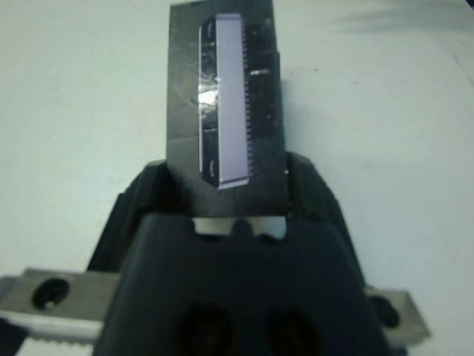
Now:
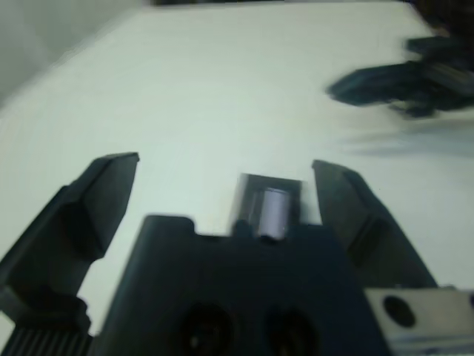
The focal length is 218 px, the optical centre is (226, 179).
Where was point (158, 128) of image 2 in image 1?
[108, 17]
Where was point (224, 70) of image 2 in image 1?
out of view
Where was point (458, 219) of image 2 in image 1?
[461, 76]
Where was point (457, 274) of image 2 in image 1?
[466, 122]
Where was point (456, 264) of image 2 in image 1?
[464, 114]
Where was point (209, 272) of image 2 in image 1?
on the gripper
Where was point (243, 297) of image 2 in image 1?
on the gripper
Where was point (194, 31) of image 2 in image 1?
out of view
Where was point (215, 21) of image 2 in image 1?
out of view
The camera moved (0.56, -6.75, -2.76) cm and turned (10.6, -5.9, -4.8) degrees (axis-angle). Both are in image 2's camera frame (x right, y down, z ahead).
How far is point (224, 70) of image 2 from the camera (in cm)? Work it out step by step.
Match in image 1: out of view, so can't triangulate
Depth ~ 38.1 cm
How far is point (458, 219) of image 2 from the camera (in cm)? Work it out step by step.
Match in image 1: (461, 76)
Lens distortion: too large to triangulate
Depth ~ 17.4 cm
